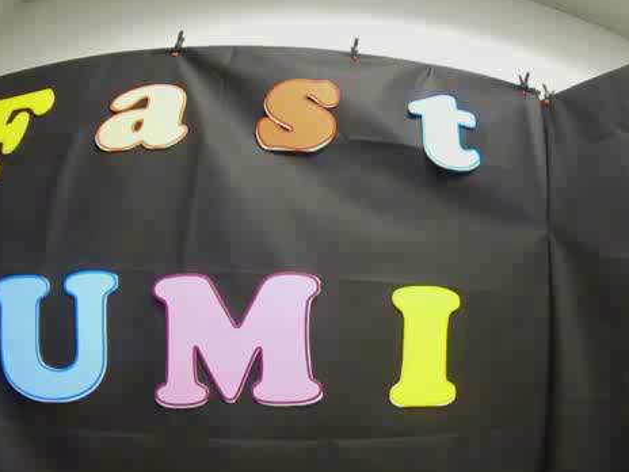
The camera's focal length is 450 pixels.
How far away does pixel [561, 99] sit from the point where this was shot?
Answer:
48.9 inches
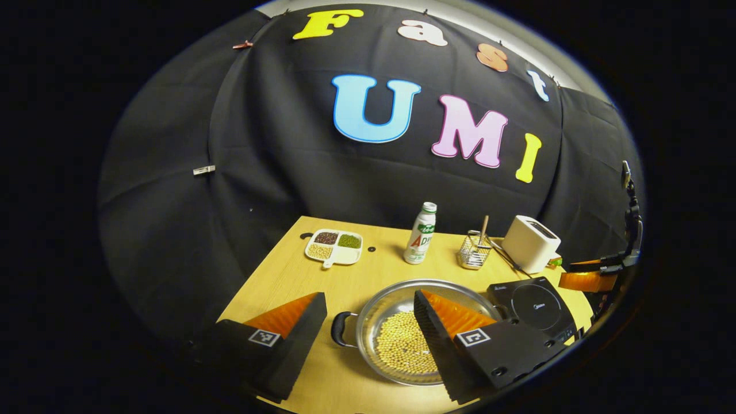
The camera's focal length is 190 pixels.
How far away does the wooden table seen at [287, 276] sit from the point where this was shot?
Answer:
15.7 inches
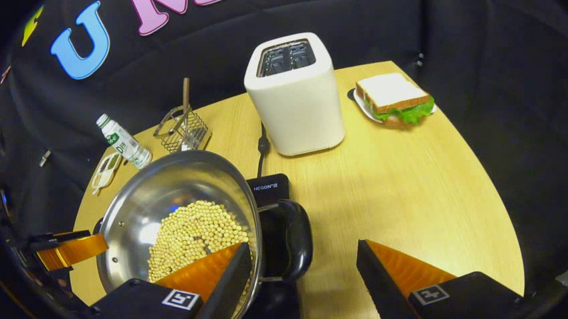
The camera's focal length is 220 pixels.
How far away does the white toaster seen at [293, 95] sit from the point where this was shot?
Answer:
10.5 inches
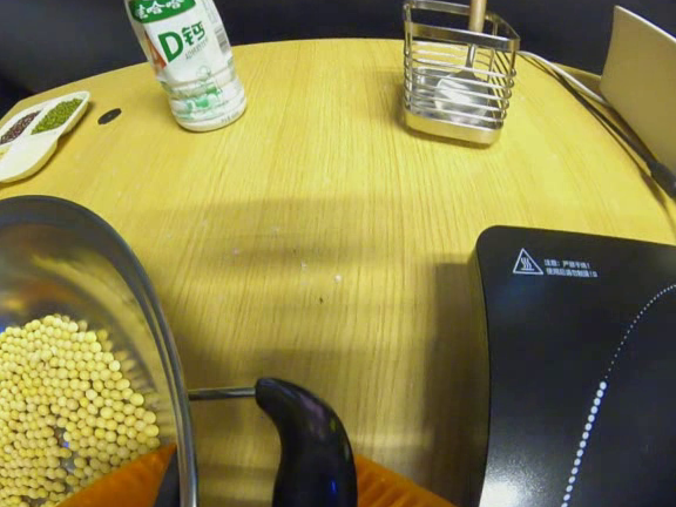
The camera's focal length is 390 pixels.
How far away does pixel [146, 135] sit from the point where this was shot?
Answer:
12.2 inches
